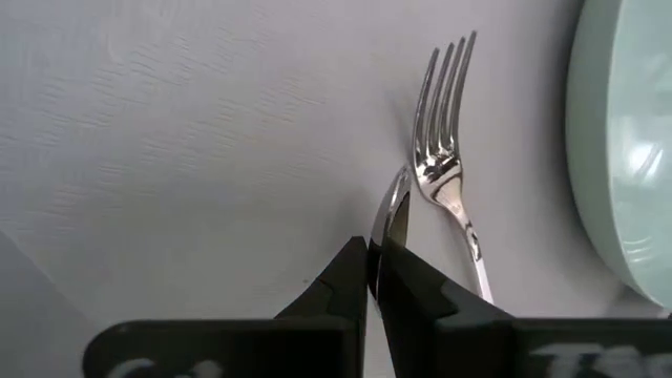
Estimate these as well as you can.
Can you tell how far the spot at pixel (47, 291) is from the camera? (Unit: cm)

8.7 centimeters

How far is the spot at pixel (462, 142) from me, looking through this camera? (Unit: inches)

6.0 inches

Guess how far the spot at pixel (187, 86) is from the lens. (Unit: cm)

9.7 centimeters

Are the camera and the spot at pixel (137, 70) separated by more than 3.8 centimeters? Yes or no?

yes

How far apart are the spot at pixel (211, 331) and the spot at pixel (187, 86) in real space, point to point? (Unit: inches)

3.2 inches

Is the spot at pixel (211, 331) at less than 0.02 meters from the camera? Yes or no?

no

